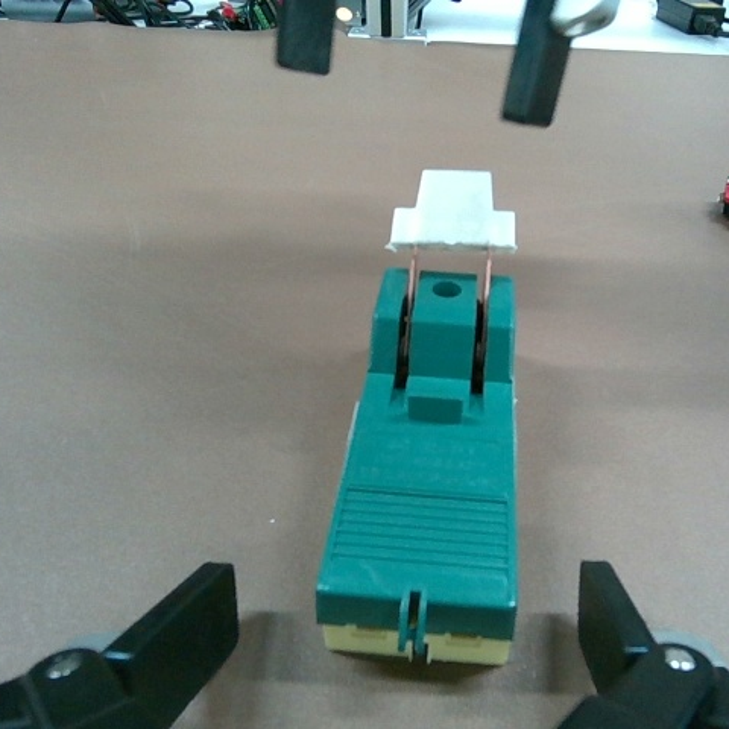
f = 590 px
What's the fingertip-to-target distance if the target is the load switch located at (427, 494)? 1.6 inches
